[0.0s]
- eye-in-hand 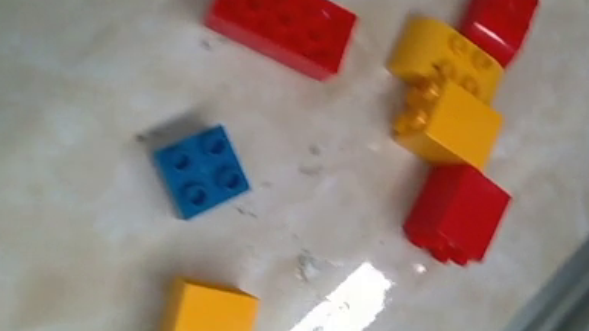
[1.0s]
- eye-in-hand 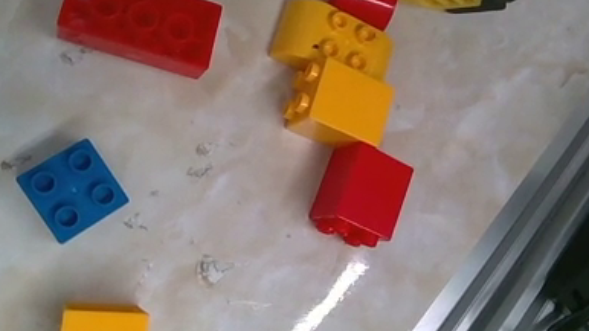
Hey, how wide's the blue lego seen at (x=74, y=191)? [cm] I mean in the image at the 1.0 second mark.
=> 3.1cm
